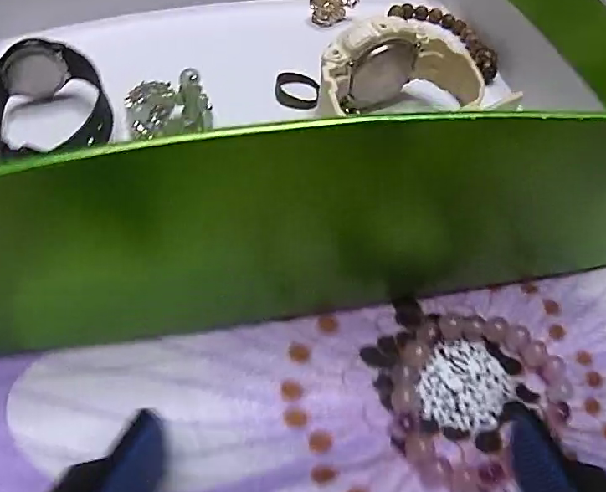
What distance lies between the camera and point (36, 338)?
0.133 metres

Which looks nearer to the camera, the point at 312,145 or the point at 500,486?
the point at 312,145

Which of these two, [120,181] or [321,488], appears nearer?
[120,181]

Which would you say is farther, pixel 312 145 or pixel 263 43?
pixel 263 43

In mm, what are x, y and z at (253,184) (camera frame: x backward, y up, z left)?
(-103, 12, 10)

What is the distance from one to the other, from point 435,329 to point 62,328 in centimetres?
11.0

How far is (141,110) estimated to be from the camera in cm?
19.0

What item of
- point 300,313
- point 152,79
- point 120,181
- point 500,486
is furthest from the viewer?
point 152,79

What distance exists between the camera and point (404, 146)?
10.2cm

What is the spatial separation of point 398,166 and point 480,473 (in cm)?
8.5

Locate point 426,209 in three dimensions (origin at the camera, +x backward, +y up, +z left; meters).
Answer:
(-0.121, 0.009, -0.029)

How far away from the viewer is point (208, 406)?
13.5cm

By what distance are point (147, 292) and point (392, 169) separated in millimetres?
67

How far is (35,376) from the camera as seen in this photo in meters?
0.136

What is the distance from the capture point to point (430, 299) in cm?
15.8

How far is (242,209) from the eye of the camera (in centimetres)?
10.8

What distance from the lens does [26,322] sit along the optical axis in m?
0.126

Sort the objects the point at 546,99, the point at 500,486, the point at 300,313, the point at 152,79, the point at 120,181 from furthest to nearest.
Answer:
the point at 152,79 > the point at 546,99 > the point at 300,313 > the point at 500,486 > the point at 120,181

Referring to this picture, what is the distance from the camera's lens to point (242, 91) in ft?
0.709

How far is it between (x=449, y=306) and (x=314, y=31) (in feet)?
0.542

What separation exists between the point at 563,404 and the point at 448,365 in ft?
0.130

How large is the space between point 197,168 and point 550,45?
0.564 feet

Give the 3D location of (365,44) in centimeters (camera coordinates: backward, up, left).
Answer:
(-17.8, 7.4, -2.2)
